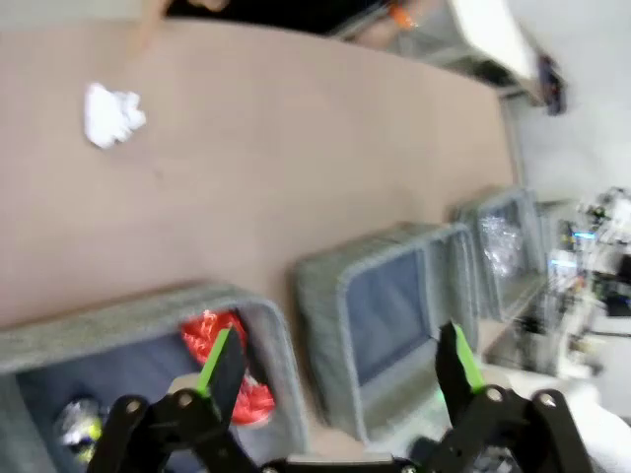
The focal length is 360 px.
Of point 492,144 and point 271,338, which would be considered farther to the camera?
point 492,144

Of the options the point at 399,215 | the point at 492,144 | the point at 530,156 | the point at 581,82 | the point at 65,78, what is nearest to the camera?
the point at 65,78

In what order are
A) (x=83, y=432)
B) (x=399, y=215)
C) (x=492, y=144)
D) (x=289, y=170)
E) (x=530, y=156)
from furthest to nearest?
(x=530, y=156)
(x=492, y=144)
(x=399, y=215)
(x=289, y=170)
(x=83, y=432)

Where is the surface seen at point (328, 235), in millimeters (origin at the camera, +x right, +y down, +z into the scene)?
(12, -8, 442)

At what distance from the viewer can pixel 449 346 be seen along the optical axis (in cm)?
12.0

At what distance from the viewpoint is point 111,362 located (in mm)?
271

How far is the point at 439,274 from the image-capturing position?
554 millimetres

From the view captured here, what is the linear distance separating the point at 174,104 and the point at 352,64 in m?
0.282

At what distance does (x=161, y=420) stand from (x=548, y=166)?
3.625 m

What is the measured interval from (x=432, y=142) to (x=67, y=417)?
650 mm

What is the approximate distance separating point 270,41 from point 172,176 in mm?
214

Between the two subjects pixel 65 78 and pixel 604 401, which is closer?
pixel 65 78

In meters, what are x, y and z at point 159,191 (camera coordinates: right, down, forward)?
(-0.151, -0.047, 0.312)

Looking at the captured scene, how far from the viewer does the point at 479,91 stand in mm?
763

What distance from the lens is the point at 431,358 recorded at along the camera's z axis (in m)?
0.552

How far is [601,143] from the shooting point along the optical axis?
93.83 inches

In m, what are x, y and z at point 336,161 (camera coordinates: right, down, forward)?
(0.022, -0.104, 0.454)

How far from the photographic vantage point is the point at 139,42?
0.950 feet

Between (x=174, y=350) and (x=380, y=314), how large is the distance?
28.4cm

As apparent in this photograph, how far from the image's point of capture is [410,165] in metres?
0.556

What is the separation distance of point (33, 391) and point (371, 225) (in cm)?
44.9

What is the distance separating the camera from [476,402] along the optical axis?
0.286 ft

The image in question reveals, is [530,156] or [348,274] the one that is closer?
[348,274]
